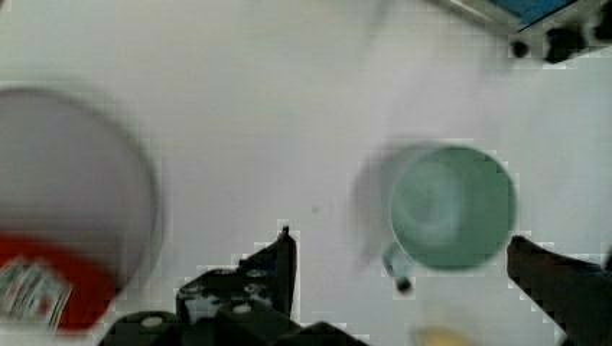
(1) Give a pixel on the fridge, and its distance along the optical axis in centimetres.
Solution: I don't see any fridge in this image.
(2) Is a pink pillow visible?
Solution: no
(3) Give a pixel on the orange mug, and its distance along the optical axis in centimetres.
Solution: There isn't an orange mug in this view.
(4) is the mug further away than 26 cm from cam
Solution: yes
